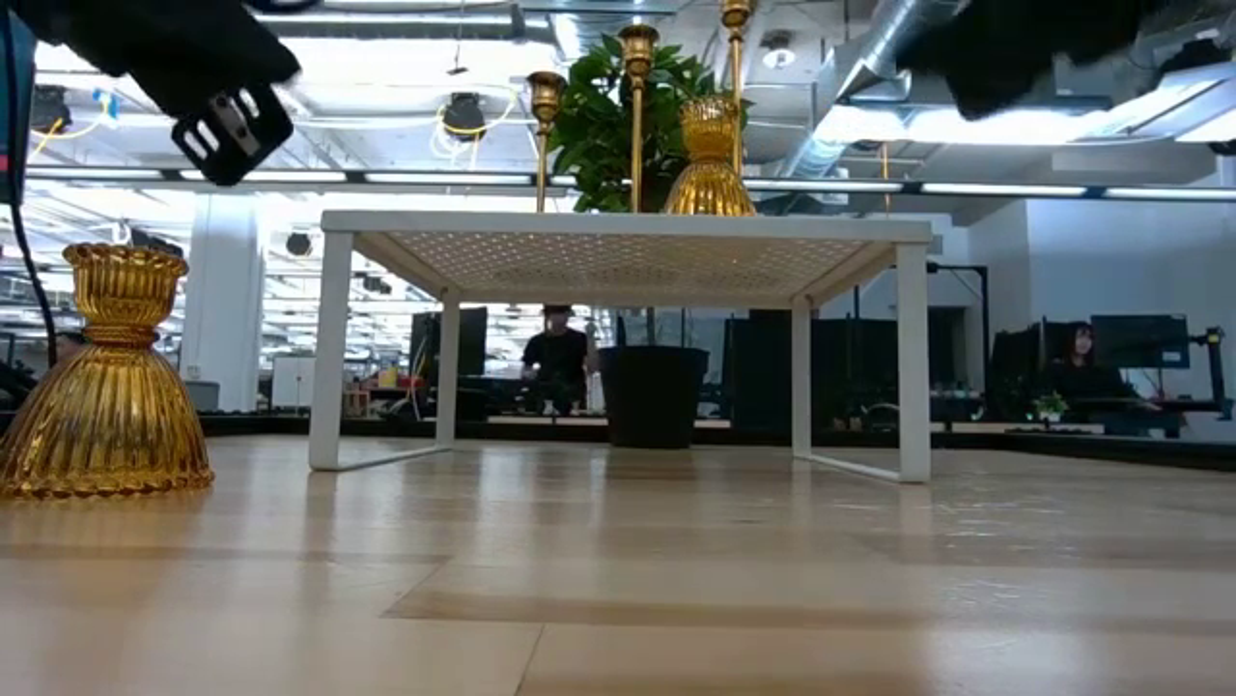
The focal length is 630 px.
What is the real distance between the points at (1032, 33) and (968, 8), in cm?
2.8
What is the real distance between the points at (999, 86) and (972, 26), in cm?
11.0
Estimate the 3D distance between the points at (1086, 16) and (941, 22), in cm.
5.5
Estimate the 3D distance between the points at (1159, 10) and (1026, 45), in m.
0.059
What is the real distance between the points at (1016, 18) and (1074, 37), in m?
0.024
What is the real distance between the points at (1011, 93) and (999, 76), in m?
0.049
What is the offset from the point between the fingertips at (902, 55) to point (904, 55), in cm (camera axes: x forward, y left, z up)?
-0.3, 0.0, -0.1
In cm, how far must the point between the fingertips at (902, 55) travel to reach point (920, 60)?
0.9
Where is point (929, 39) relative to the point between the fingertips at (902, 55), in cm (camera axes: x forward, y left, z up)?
-0.7, -0.9, 0.4
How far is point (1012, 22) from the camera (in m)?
0.269
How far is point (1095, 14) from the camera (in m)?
0.256
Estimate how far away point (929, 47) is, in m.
0.277
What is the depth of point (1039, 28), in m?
0.265
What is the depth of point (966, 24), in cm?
27.2
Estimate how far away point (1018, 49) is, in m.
0.270
